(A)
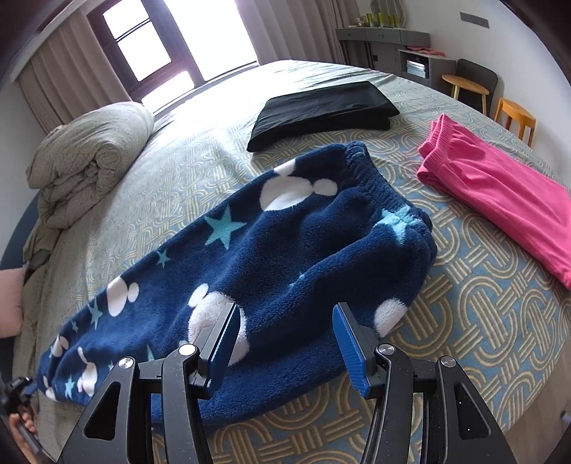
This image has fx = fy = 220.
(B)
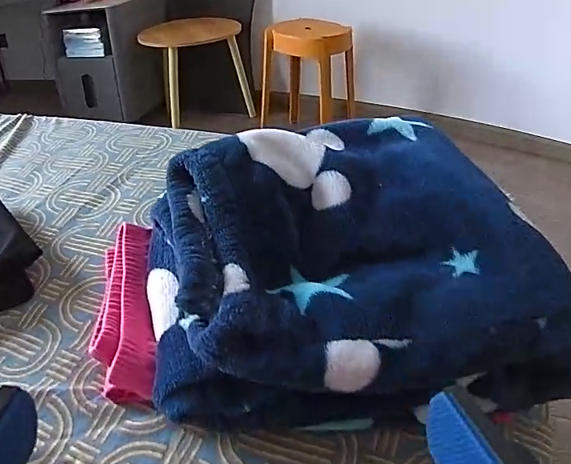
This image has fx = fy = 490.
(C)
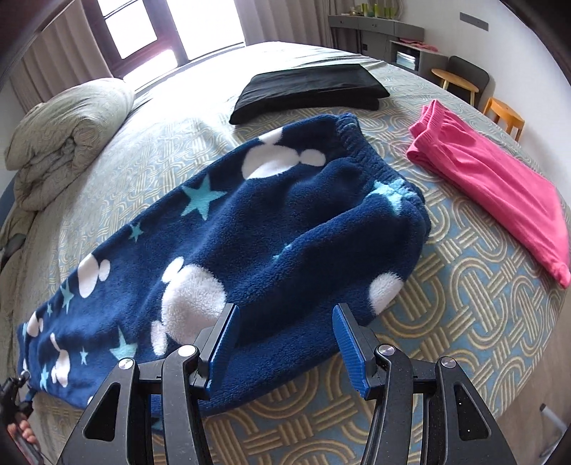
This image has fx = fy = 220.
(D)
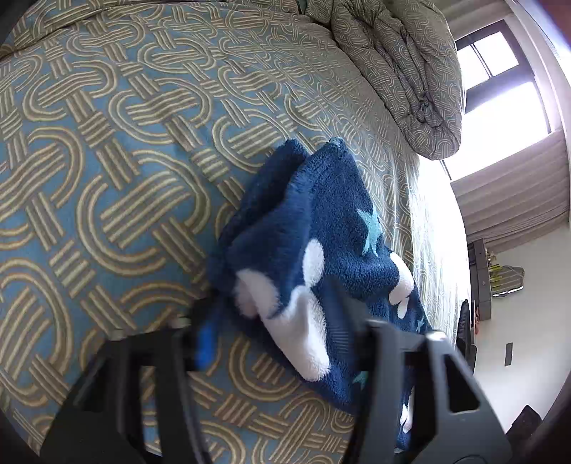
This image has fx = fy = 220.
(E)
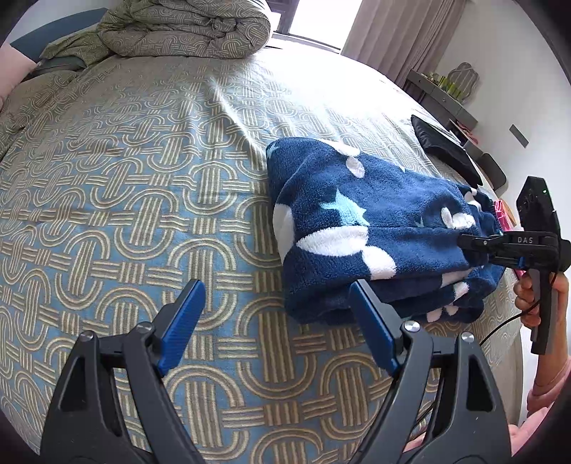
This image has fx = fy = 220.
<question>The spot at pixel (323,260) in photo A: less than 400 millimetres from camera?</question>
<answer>Yes</answer>
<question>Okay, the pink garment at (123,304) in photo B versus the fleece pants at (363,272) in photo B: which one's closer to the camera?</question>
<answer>Between the pink garment at (123,304) in photo B and the fleece pants at (363,272) in photo B, the one more in the foreground is the fleece pants.</answer>
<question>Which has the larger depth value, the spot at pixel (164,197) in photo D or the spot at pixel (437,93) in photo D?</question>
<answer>Between the spot at pixel (437,93) in photo D and the spot at pixel (164,197) in photo D, the one that lies farther from the camera is the spot at pixel (437,93) in photo D.</answer>
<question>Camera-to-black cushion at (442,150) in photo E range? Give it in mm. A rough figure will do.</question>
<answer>The black cushion at (442,150) in photo E sits 449 millimetres from the camera.</answer>
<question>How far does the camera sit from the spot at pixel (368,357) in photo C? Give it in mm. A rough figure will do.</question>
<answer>The distance from the camera to the spot at pixel (368,357) in photo C comes out to 76 millimetres.</answer>
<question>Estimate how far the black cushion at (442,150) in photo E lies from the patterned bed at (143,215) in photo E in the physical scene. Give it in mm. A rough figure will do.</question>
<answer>Between the patterned bed at (143,215) in photo E and the black cushion at (442,150) in photo E, the distance is 668 millimetres.</answer>
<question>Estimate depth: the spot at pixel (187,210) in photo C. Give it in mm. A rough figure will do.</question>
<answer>Along the camera's viewing axis, the spot at pixel (187,210) in photo C is 221 millimetres out.</answer>
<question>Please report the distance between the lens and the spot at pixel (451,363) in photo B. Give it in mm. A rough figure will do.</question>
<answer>The spot at pixel (451,363) in photo B appears at a camera distance of 233 millimetres.</answer>
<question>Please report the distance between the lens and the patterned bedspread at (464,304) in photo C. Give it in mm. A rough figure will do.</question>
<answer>The camera sees the patterned bedspread at (464,304) in photo C at a depth of 147 millimetres.</answer>
